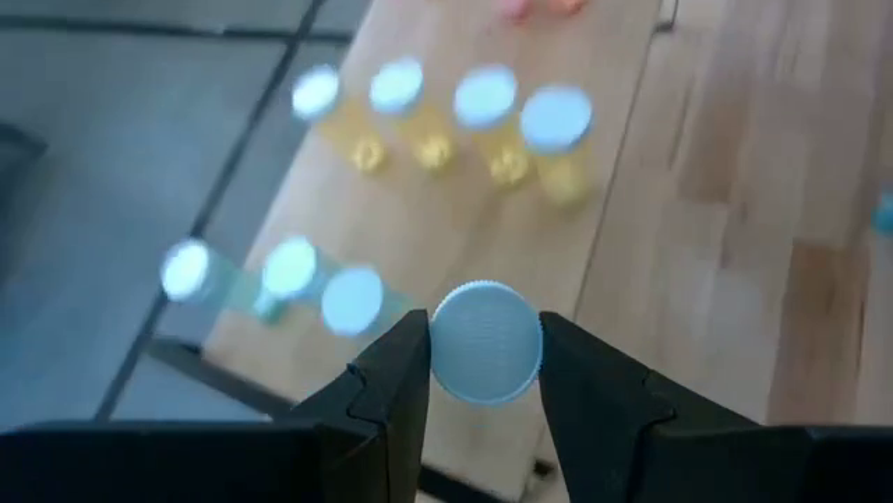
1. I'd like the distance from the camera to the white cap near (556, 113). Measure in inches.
6.8 in.
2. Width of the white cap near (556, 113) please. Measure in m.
0.027 m.
